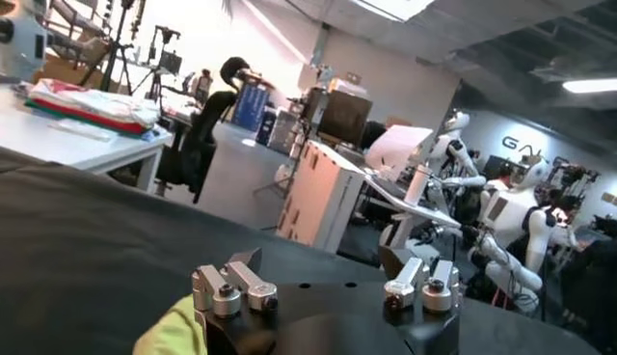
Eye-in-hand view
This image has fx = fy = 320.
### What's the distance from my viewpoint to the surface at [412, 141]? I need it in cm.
258.5

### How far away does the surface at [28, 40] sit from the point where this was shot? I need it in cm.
219.3

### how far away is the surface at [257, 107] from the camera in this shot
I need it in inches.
273.2

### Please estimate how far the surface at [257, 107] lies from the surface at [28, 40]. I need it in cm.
485.6

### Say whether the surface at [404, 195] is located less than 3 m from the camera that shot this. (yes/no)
yes

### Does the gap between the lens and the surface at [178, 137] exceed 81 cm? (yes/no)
yes

